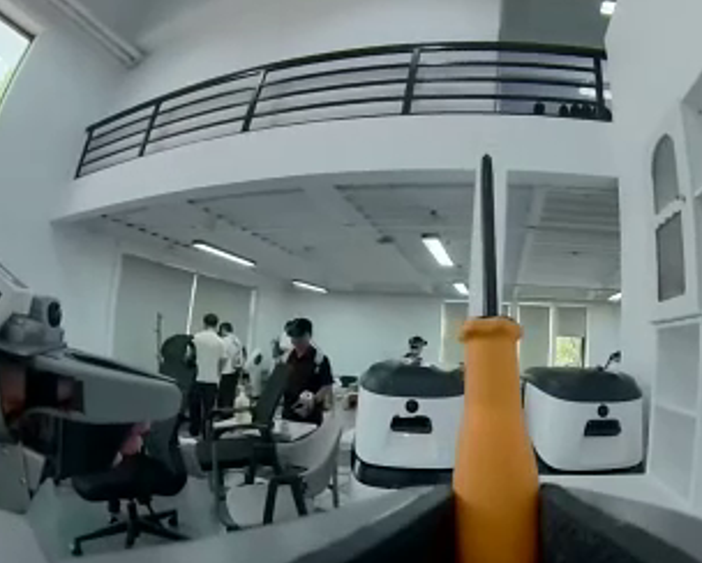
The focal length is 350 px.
screwdriver position in the image: (495, 453)
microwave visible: N
the spot at pixel (275, 222) or the spot at pixel (483, 462) in front: spot at pixel (483, 462)
